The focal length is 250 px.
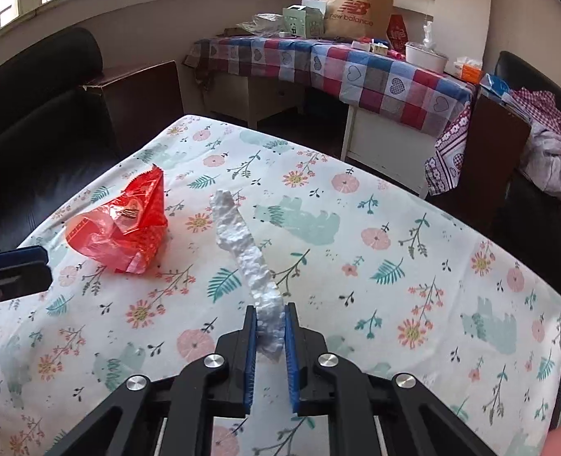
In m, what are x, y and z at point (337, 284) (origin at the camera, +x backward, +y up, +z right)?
(-0.160, -0.037, 0.037)

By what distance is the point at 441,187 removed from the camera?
0.682m

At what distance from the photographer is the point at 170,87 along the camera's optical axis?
1.571ft

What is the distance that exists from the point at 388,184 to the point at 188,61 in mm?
1363

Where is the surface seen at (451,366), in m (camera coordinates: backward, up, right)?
(-0.117, -0.085, 0.112)

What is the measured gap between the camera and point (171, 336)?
5.22 inches

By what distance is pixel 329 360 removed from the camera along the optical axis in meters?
0.075

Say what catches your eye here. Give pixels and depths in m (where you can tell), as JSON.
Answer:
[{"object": "paper bag", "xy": [355, 10]}, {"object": "red sign", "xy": [399, 29]}, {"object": "checked table", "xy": [392, 78], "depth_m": 0.641}, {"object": "red wrapper", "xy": [124, 231], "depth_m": 0.154}]

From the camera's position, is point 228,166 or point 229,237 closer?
point 229,237

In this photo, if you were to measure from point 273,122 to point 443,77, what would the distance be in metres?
0.968

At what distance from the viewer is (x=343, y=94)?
2.579ft

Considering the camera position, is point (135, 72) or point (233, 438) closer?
point (233, 438)

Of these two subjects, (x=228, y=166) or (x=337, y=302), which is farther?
(x=228, y=166)

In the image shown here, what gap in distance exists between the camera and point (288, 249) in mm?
178

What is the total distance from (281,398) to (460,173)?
78.4 centimetres

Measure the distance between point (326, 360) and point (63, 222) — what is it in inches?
10.77

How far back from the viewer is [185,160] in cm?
25.8

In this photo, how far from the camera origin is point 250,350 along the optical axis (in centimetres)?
8.4
